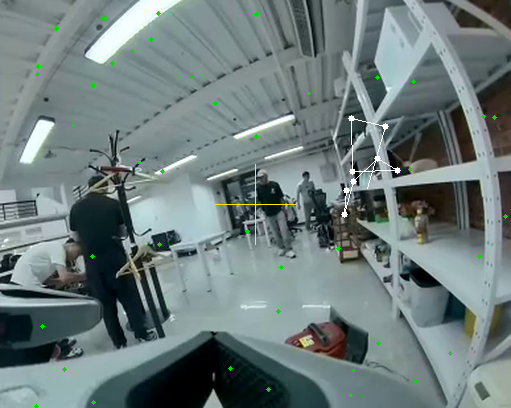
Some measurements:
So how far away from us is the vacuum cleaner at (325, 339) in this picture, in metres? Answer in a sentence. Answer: The range from the camera to the vacuum cleaner at (325, 339) is 0.69m.
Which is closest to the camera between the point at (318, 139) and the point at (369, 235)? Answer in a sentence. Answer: Depth-wise, of the point at (318, 139) and the point at (369, 235), the nearer is the point at (369, 235).
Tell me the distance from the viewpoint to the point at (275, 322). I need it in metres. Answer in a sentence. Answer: The photo places the point at (275, 322) at a depth of 1.57m.
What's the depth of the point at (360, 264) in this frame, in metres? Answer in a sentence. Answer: Looking through the camera, the point at (360, 264) is about 2.52m away.
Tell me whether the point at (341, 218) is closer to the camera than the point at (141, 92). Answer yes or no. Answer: no
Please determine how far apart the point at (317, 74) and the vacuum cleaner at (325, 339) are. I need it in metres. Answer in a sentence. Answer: The segment joining the point at (317, 74) and the vacuum cleaner at (325, 339) has a length of 3.64m.
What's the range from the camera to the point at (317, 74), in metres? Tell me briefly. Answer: The point at (317, 74) is at a depth of 3.07m.
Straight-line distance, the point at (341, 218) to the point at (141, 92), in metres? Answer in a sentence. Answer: Taking depth into account, the point at (341, 218) and the point at (141, 92) are 3.32m apart.
